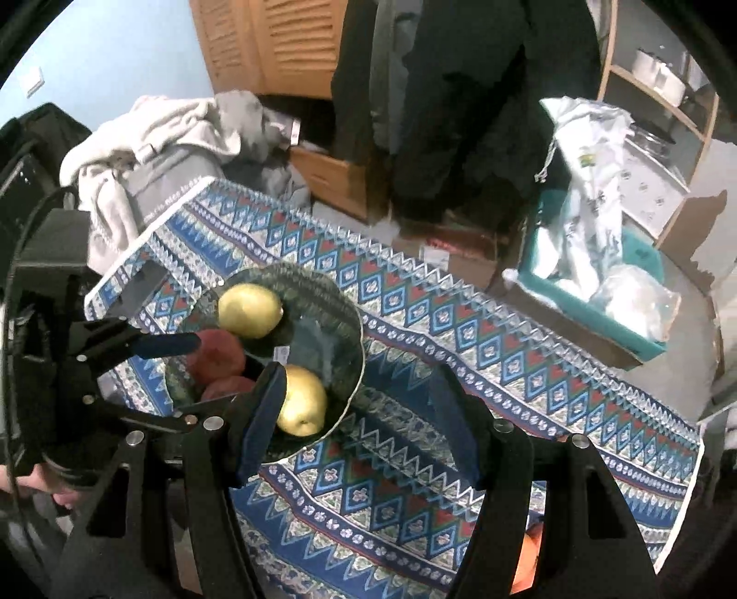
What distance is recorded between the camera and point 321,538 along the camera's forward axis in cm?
19.5

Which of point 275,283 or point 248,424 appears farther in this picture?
point 275,283

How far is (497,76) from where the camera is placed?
295 millimetres

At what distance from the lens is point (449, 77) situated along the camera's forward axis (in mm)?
306

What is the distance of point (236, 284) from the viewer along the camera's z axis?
0.346m

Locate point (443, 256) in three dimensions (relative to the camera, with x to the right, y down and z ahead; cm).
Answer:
(20.8, -9.9, 65.6)

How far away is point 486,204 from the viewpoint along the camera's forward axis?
0.547 meters

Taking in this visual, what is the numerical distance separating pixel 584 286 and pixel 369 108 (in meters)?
0.520

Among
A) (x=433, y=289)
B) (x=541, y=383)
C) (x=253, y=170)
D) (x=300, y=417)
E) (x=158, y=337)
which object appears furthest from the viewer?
(x=253, y=170)

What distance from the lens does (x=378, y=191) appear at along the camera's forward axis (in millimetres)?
818

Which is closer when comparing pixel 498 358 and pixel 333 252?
pixel 498 358

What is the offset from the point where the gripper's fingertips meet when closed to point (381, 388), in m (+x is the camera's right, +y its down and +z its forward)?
(0.023, 0.054, 0.146)

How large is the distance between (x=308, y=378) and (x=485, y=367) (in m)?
0.190

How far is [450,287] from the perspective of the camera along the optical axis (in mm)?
336

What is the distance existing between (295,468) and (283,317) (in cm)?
18.9

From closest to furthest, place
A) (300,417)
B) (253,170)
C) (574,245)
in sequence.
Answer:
(300,417) < (574,245) < (253,170)

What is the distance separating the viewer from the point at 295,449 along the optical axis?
0.738 feet

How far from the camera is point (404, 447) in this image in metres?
0.245

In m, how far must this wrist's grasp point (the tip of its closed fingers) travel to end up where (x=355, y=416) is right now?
0.152

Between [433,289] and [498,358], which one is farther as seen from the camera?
[433,289]

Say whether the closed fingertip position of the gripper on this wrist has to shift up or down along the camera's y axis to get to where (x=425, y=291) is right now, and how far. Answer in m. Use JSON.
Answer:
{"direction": "up", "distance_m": 0.045}

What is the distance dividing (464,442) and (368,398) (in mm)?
201

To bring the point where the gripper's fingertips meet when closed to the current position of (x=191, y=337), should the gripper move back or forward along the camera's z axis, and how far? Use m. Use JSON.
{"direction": "forward", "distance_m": 0.063}

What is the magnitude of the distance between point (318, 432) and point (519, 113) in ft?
1.782

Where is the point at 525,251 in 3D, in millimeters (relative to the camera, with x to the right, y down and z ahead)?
(288, -80, 421)

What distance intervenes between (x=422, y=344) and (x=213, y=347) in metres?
0.226

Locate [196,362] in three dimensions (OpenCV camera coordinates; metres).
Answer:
(-0.175, 0.070, 0.270)
